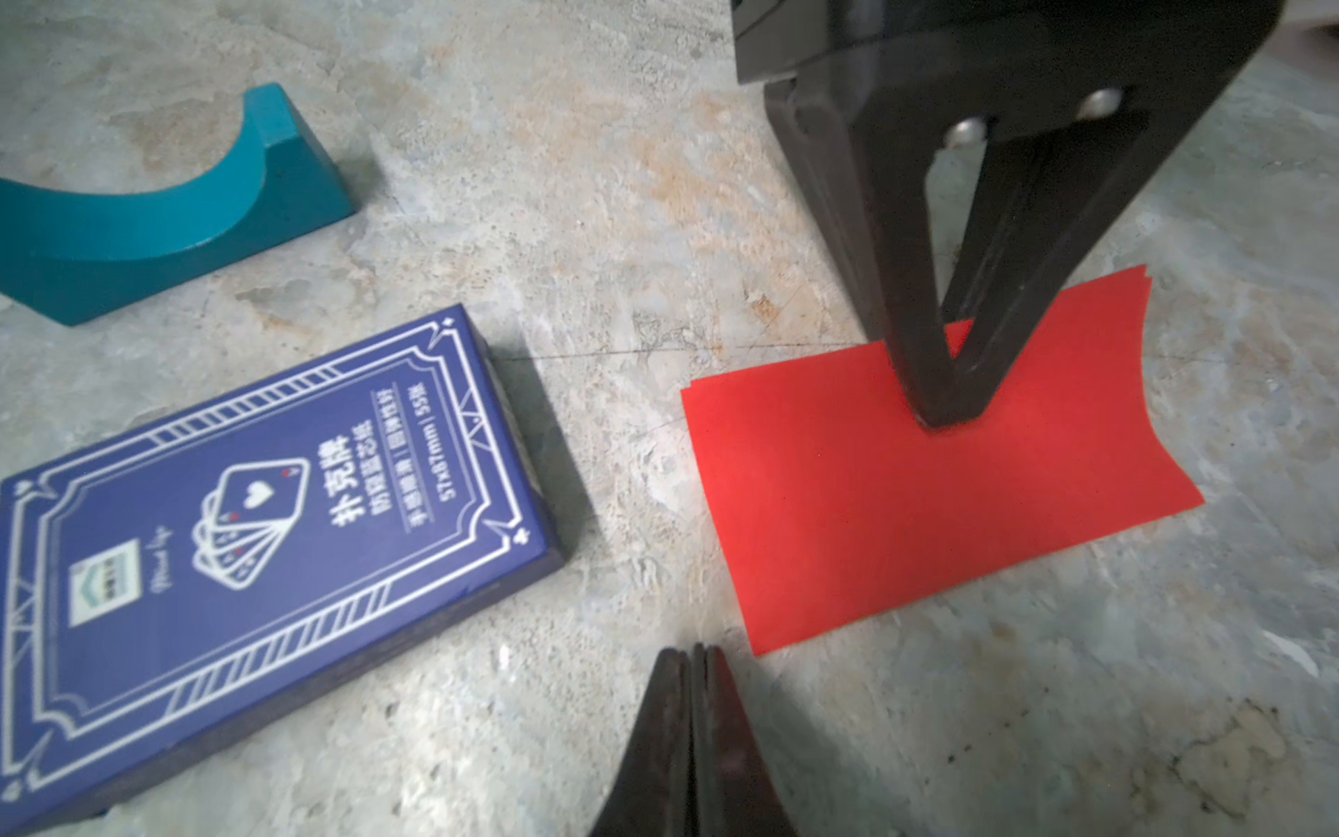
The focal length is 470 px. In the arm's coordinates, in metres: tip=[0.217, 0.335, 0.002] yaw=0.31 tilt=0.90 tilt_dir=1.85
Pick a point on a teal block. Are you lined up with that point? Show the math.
Teal block: at (145, 210)
Going straight down, the gripper lands at: (683, 680)
Offset right in the picture ≈ -0.149 m
Offset up in the picture ≈ 0.105 m
Picture right, in the arm's axes = (cos(yaw), sin(yaw)) = (cos(0.31), sin(0.31)) = (0.952, 0.305)
Picture up, in the arm's axes = (-sin(yaw), cos(yaw)) = (-0.305, 0.952)
Move = offset right × picture right + offset up × picture up = -0.149 × (0.952, 0.305) + 0.105 × (-0.305, 0.952) = (-0.174, 0.055) m
Target = tip + move = (0.217, 0.335) + (-0.174, 0.055) = (0.043, 0.390) m
Length of the move = √((-0.174)² + 0.055²) = 0.182 m
Lined up (within 0.02 m)? 0.182 ≥ 0.02, so no
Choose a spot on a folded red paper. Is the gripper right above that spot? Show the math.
Folded red paper: at (906, 522)
Going straight down, the gripper lands at: (683, 680)
Offset right in the picture ≈ 0.053 m
Offset up in the picture ≈ 0.031 m
Picture right, in the arm's axes = (cos(yaw), sin(yaw)) = (cos(0.31), sin(0.31)) = (0.952, 0.305)
Picture up, in the arm's axes = (-sin(yaw), cos(yaw)) = (-0.305, 0.952)
Move = offset right × picture right + offset up × picture up = 0.053 × (0.952, 0.305) + 0.031 × (-0.305, 0.952) = (0.041, 0.046) m
Target = tip + move = (0.217, 0.335) + (0.041, 0.046) = (0.258, 0.381) m
Length of the move = √(0.041² + 0.046²) = 0.062 m
Lined up (within 0.02 m)? 0.062 ≥ 0.02, so no
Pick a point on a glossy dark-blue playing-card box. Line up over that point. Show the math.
Glossy dark-blue playing-card box: at (253, 536)
Going straight down, the gripper lands at: (683, 680)
Offset right in the picture ≈ -0.081 m
Offset up in the picture ≈ 0.023 m
Picture right, in the arm's axes = (cos(yaw), sin(yaw)) = (cos(0.31), sin(0.31)) = (0.952, 0.305)
Picture up, in the arm's axes = (-sin(yaw), cos(yaw)) = (-0.305, 0.952)
Move = offset right × picture right + offset up × picture up = -0.081 × (0.952, 0.305) + 0.023 × (-0.305, 0.952) = (-0.084, -0.003) m
Target = tip + move = (0.217, 0.335) + (-0.084, -0.003) = (0.133, 0.332) m
Length of the move = √((-0.084)² + (-0.003)²) = 0.084 m
Lined up to begin with (within 0.02 m)? 0.084 ≥ 0.02, so no
